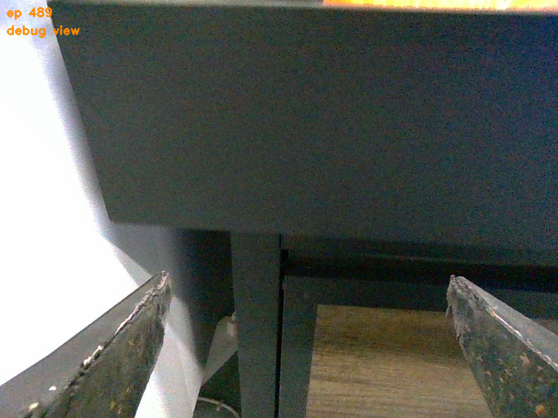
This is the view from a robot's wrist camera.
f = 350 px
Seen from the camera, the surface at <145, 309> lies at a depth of 83 millimetres.
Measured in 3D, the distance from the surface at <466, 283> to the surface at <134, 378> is 88 millimetres.
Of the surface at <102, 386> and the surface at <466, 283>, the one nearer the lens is the surface at <102, 386>.
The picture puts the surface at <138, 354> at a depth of 81 millimetres.
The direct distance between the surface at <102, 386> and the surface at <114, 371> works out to 4 millimetres.
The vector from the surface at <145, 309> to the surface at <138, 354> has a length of 10 millimetres.
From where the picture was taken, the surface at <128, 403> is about 79 millimetres away.
